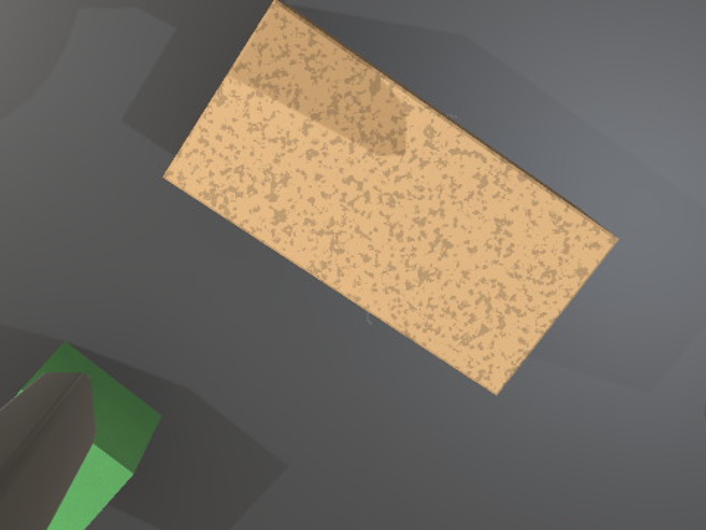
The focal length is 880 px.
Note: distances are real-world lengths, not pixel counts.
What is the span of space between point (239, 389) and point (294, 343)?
0.025m

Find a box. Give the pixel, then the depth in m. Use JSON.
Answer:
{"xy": [387, 199], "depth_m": 0.232}

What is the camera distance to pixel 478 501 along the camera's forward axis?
0.308 meters

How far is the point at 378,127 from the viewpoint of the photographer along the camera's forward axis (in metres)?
0.227

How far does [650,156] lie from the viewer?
277 millimetres

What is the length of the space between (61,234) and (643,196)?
0.610 feet

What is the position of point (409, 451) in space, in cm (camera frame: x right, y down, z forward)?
(1.9, 6.4, 30.3)

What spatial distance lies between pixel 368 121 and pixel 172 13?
8.0cm

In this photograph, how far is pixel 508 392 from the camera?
0.975 feet

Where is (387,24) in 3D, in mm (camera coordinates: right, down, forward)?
(10, -72, 266)

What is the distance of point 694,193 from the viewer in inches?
11.04

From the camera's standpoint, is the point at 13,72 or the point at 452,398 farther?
the point at 452,398

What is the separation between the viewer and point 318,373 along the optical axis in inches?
11.62

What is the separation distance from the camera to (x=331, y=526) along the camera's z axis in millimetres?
310

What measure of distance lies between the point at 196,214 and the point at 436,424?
107mm

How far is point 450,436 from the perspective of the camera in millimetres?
301
